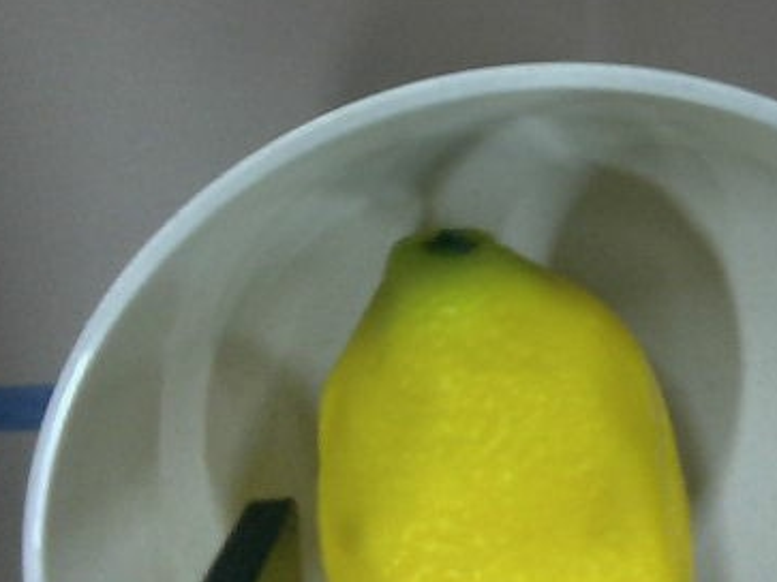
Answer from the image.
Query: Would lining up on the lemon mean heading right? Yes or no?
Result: No.
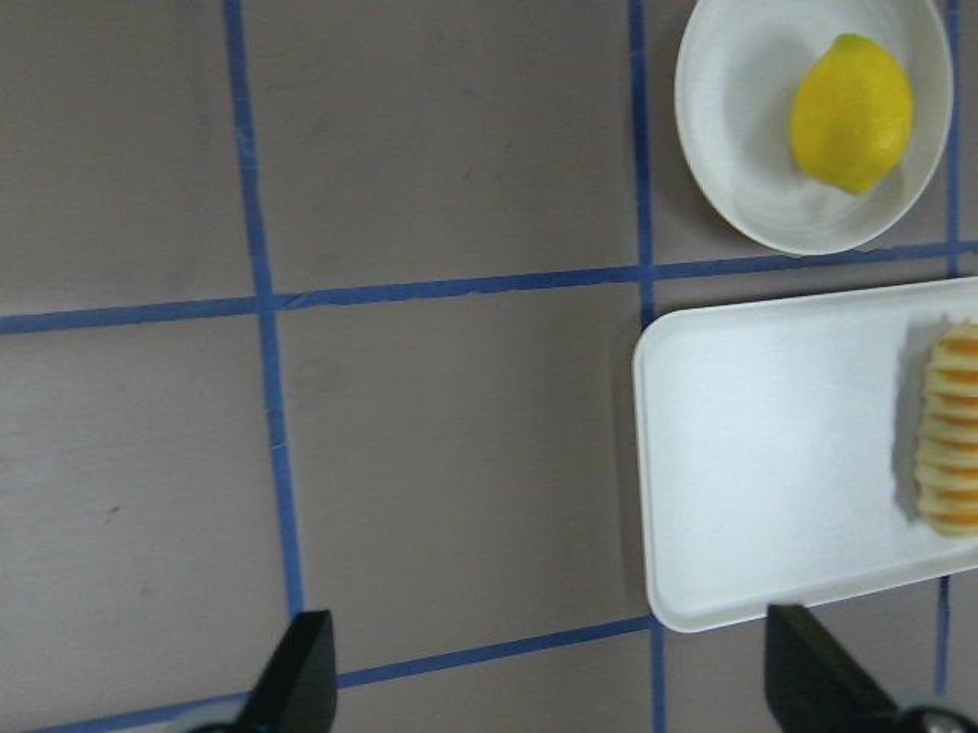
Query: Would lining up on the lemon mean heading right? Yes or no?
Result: Yes.
